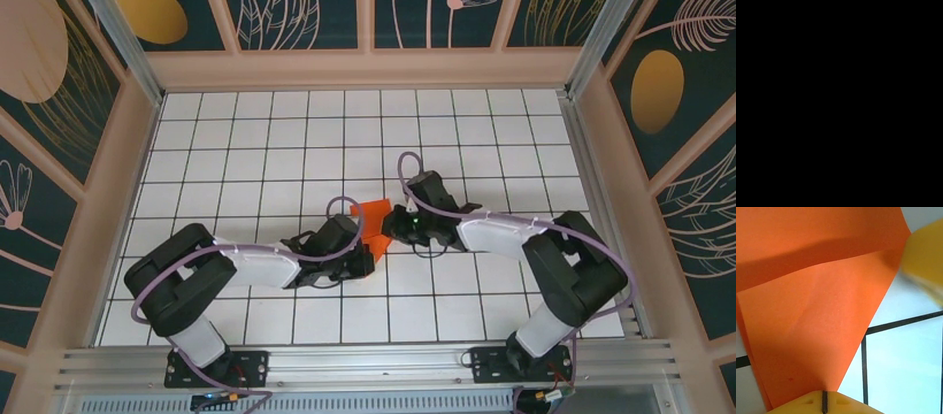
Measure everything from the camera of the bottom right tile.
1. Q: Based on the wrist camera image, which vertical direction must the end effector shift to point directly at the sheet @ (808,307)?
up
